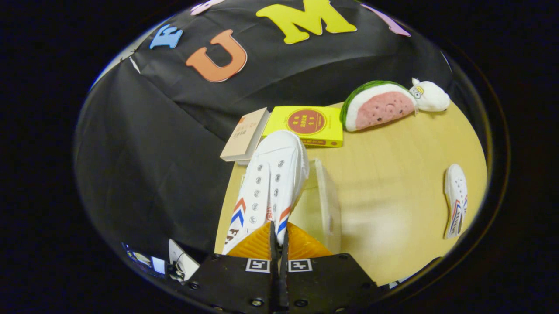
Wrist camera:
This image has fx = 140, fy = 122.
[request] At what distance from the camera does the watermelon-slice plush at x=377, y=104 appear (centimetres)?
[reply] 31.5
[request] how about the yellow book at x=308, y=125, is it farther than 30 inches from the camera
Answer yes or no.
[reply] no
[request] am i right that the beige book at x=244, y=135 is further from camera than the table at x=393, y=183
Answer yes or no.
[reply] yes
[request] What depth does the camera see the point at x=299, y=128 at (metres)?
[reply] 0.442
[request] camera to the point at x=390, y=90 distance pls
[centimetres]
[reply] 27.7
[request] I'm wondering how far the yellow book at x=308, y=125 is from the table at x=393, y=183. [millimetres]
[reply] 327
